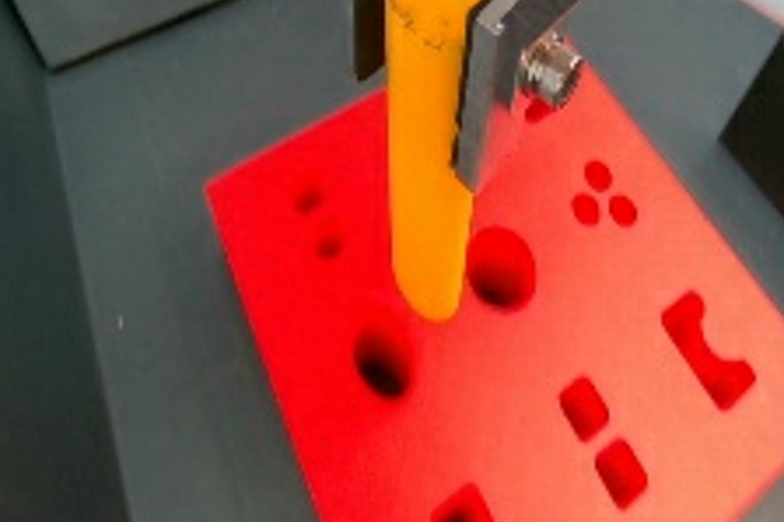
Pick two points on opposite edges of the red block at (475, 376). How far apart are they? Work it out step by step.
Physical span ≈ 23.4 cm
Edge pixels: (291, 443), (749, 279)
Apparent span = √((749 − 291)² + (443 − 279)²) = 486 px
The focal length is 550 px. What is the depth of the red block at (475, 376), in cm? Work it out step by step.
Distance = focal length × physical span / apparent span = 550 × 23.4 / 486 = 26.5 cm
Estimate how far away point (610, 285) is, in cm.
27.3
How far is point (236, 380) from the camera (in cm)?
29.7
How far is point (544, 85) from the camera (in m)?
0.11
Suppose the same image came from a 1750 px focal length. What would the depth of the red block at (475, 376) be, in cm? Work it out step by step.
Distance = focal length × physical span / apparent span = 1750 × 23.4 / 486 = 84.3 cm
